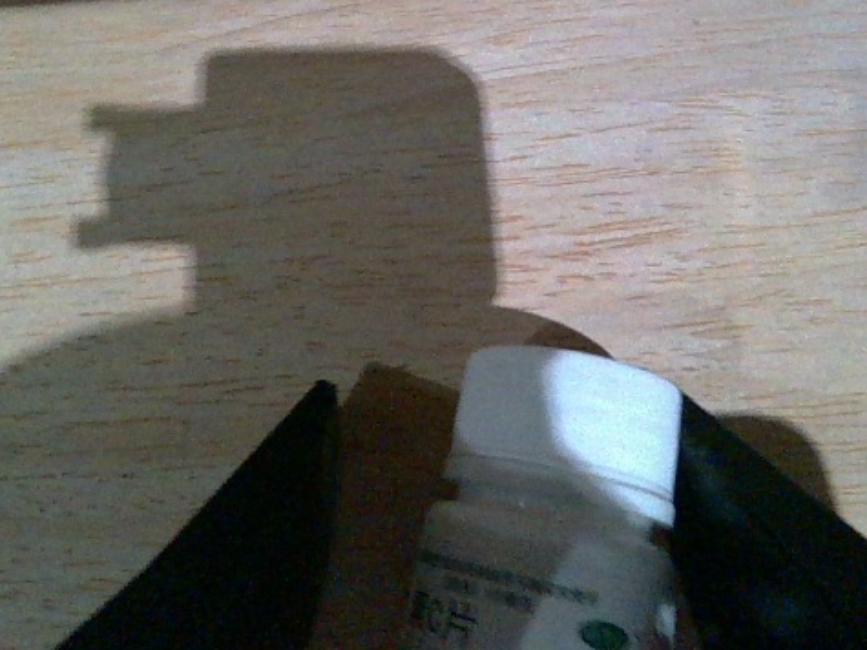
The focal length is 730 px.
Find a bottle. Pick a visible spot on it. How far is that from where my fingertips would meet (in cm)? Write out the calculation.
Where the fingertips would meet: at (488, 413), depth ≈ 10.0 cm
Bottle: at (543, 568), depth ≈ 7.5 cm
Ahead = object depth − fingertip depth = 7.5 − 10.0 = -2.5 cm
Right of the fingertips ≈ 0.4 cm
Down from the fingertips ≈ 1.1 cm
Total distance = √(ahead² + right² + down²) = √((-2.5)² + 0.4² + 1.1²) = 2.8 cm
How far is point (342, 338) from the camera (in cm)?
11.0
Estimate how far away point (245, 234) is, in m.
0.12
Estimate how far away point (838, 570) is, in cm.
6.8
